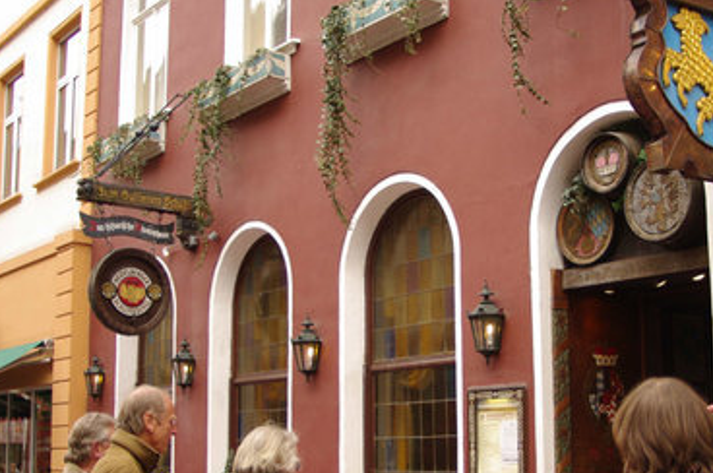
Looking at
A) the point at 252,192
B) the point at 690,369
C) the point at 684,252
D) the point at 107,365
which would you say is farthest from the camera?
the point at 107,365

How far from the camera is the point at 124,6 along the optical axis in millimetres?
14250

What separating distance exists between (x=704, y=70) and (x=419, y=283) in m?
4.09

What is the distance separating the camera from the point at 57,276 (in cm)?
1478

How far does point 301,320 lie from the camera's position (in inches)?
404

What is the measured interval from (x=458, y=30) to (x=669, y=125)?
12.4 ft

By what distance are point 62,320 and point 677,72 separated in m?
10.8

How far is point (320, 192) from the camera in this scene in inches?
402

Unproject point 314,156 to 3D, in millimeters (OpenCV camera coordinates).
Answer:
(-398, -774, 10302)

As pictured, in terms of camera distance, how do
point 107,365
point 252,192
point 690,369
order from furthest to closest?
point 107,365
point 252,192
point 690,369

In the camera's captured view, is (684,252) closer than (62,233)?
Yes

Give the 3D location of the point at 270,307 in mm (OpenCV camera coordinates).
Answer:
(-911, 754, 11184)

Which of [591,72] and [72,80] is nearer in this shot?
[591,72]

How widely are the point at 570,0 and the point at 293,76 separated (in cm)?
366

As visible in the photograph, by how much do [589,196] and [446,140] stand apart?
1.59 meters

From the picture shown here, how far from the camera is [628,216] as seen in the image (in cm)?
726

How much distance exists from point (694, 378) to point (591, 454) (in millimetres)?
1253

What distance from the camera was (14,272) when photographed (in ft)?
53.3

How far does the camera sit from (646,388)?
262 cm

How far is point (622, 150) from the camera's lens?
7.26m

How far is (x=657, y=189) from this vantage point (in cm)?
710

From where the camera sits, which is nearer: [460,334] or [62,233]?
[460,334]

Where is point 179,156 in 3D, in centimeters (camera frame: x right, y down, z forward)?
(-207, -93, 1257)
